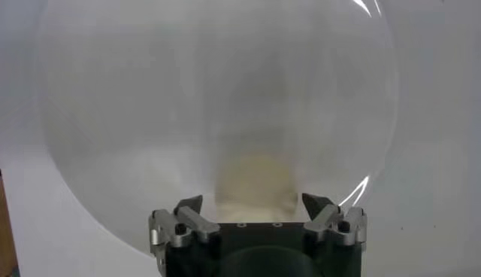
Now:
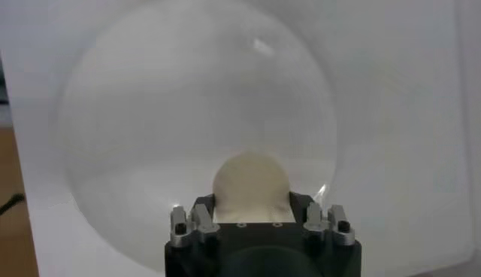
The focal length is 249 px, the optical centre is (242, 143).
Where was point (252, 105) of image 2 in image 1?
[291, 56]
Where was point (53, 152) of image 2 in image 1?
[30, 99]
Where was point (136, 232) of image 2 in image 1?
[134, 208]
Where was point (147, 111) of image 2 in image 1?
[154, 52]
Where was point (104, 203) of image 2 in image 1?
[94, 169]
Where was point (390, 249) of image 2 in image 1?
[438, 248]
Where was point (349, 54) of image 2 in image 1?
out of view
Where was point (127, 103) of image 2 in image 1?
[127, 39]
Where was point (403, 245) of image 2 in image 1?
[454, 245]
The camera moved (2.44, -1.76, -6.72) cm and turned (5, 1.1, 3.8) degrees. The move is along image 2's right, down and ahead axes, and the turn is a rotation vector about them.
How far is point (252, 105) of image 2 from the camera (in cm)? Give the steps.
Same point in image 1: (291, 56)
Lens distortion: small
With the camera's turn undone = (291, 56) rotated by (-5, -1.1, -3.8) degrees = (280, 77)
Parallax in x = 280 - 252 = 28 px
Pixels from centre = 280 - 242 = 38 px
Depth = (focal length * move right - pixels from centre * move ahead) / parallax = (249 * 2.44 - 38 * (-6.72)) / 28 = (607.56 - (-255.36)) / 28 = 862.92 / 28 = 30.8 cm
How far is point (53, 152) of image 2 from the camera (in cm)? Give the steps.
Same point in image 1: (30, 99)
Lens distortion: small
With the camera's turn undone = (30, 99) rotated by (-5, -1.1, -3.8) degrees = (22, 135)
Parallax in x = 22 - 53 = -31 px
Pixels from centre = 22 - 242 = -220 px
Depth = (focal length * move right - pixels from centre * move ahead) / parallax = (249 * 2.44 - (-220) * (-6.72)) / (-31) = (607.56 - 1478.4) / (-31) = -870.84 / (-31) = 28.1 cm
